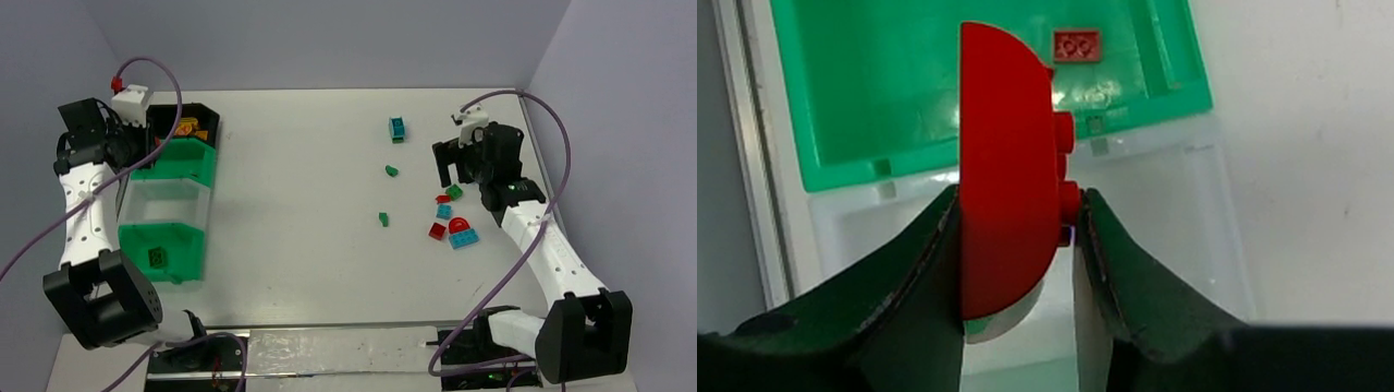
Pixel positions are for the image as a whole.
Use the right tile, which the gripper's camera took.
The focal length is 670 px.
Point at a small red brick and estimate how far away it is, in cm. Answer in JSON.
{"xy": [1078, 45], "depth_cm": 33.9}
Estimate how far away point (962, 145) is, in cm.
13.5
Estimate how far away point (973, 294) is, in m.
0.123
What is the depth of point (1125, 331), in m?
0.072
